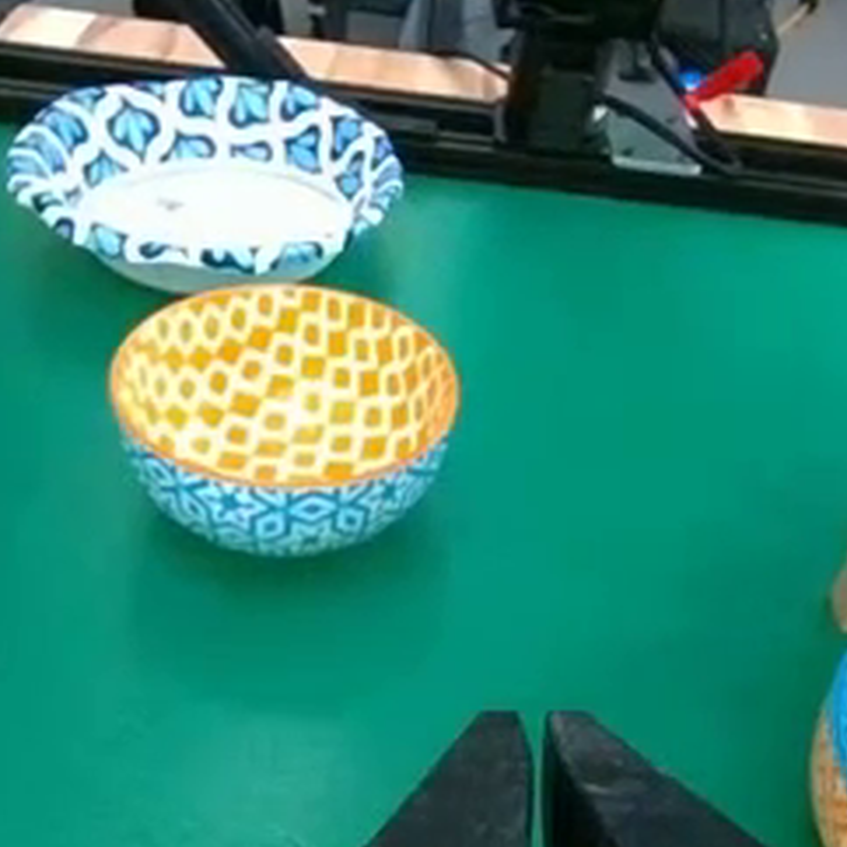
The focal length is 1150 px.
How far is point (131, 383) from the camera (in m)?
0.403
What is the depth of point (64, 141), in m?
0.566
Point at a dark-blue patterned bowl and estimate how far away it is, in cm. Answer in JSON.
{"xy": [218, 180], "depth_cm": 61.2}
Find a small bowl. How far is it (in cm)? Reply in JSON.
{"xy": [288, 393], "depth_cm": 45.3}
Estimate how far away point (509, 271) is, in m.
0.588
